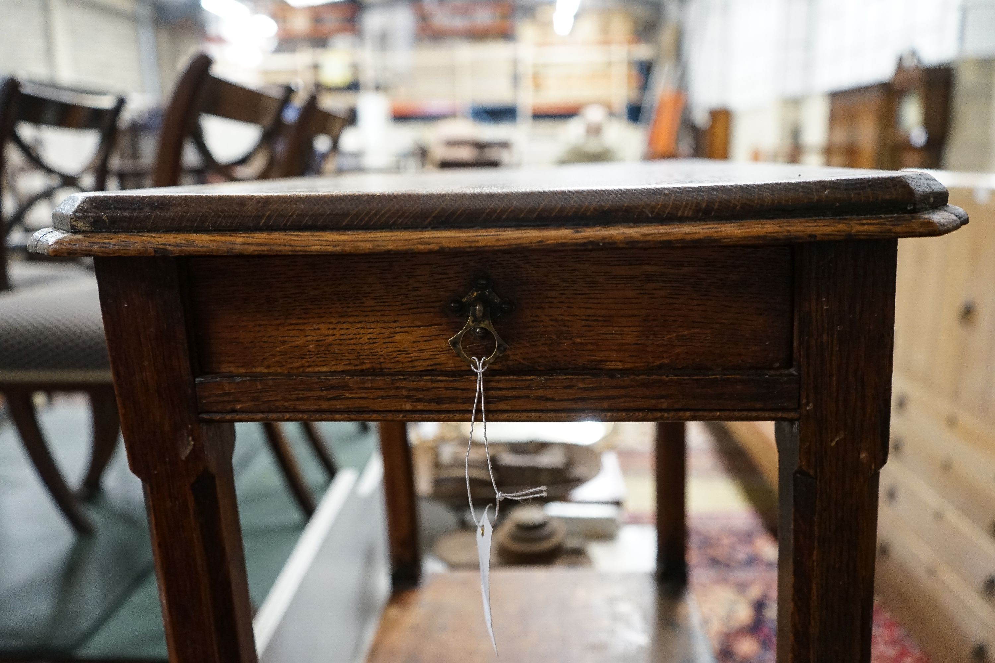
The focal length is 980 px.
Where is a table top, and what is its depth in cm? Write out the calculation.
Location: (528, 208)
Edges: (55, 215), (946, 194)
Span in pixels = sqrt((946 - 55)^2 + (215 - 194)^2) = 891 px
True span: about 53.3 cm
Distance from the camera = focal length * true span / span in pixels = 980 * 53.3 / 891 = 58.6 cm
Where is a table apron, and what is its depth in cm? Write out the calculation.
Location: (499, 394)
Edges: (201, 394), (793, 394)
Span in pixels = 793 - 201 = 592 px
True span: about 39.0 cm
Distance from the camera = focal length * true span / span in pixels = 980 * 39.0 / 592 = 64.6 cm
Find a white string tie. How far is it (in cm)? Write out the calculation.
Location: (484, 422)
Edges: (470, 359), (496, 520)
Span in pixels = sqrt((496 - 470)^2 + (520 - 359)^2) = 163 px
True span: about 10.6 cm
Distance from the camera = focal length * true span / span in pixels = 980 * 10.6 / 163 = 63.7 cm
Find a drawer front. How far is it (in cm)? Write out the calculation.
Location: (536, 331)
Edges: (193, 316), (790, 306)
Span in pixels = sqrt((790 - 193)^2 + (316 - 306)^2) = 597 px
True span: about 38.4 cm
Distance from the camera = focal length * true span / span in pixels = 980 * 38.4 / 597 = 63.0 cm
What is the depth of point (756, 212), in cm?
56.7
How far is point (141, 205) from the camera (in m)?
0.60
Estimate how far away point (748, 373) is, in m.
0.62
